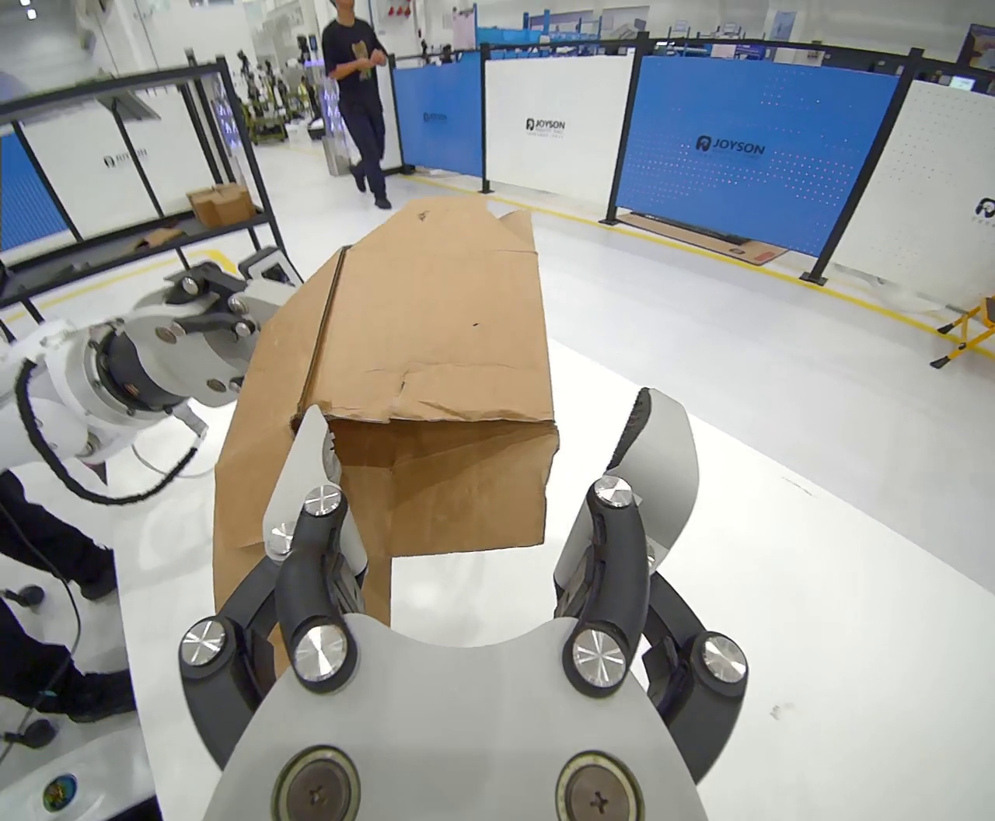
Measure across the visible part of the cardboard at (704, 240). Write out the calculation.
True span ≈ 109.6 cm
Edges: (619, 220), (776, 257)
Span in the image = √((776 - 619)² + (257 - 220)²) = 161 px
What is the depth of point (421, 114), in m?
3.293
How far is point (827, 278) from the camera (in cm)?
208.7
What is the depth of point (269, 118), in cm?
392.0
